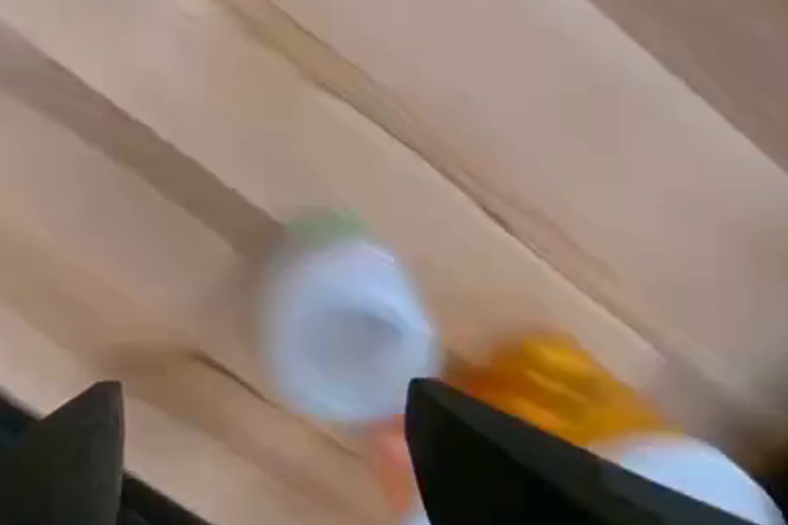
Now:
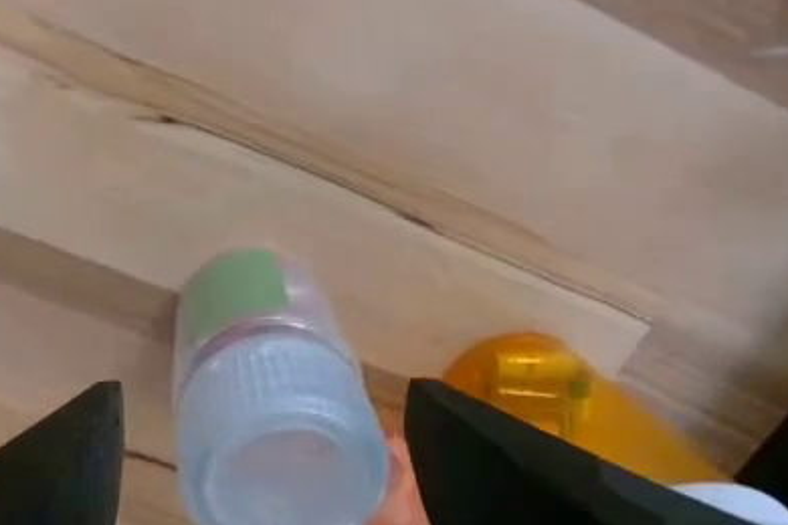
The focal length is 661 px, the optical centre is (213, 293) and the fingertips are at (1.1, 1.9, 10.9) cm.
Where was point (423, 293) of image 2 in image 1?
[483, 277]
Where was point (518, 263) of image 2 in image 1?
[565, 272]
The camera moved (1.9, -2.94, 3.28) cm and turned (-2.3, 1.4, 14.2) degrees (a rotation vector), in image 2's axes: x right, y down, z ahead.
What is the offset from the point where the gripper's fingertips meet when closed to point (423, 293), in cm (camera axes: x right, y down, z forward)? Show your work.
In image 1: (483, 277)
Lens distortion: small
Without the rotation = (483, 277) rotated by (2.3, -1.4, -14.2) degrees = (450, 188)
Shift in y = 188 - 293 = -105 px
Pixels from centre = 188 - 293 = -105 px
Depth = (focal length * move down - pixels from centre * move ahead) / shift = (661 * (-2.94) - (-105) * 3.28) / (-105) = (-1943.34 - (-344.4)) / (-105) = -1598.94 / (-105) = 15.2 cm
Right of the camera = (x - centre x) * depth / focal length = (423 - 213) * 15.2 / 661 = 4.8 cm
Down from the camera = (y - centre y) * depth / focal length = (293 - 293) * 15.2 / 661 = 0.0 cm
From the fingertips = (right, down, depth) - fingertips = (4.8, 0.0, 15.2) - (1.1, 1.9, 10.9) = (3.7, -1.9, 4.3) cm
Between the fingers? no
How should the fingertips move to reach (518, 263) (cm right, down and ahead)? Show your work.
In image 1: (565, 272)
Lens distortion: small
Without the rotation = (565, 272) rotated by (2.3, -1.4, -14.2) degrees = (527, 163)
Shift in y = 163 - 263 = -100 px
Pixels from centre = 163 - 293 = -130 px
Depth = (focal length * move down - pixels from centre * move ahead) / shift = (661 * (-2.94) - (-130) * 3.28) / (-100) = (-1943.34 - (-426.4)) / (-100) = -1516.94 / (-100) = 15.2 cm
Right of the camera = (x - centre x) * depth / focal length = (518 - 213) * 15.2 / 661 = 7.0 cm
Down from the camera = (y - centre y) * depth / focal length = (263 - 293) * 15.2 / 661 = -0.7 cm
From the fingertips = (right, down, depth) - fingertips = (7.0, -0.7, 15.2) - (1.1, 1.9, 10.9) = (5.9, -2.6, 4.3) cm
Between the fingers? no
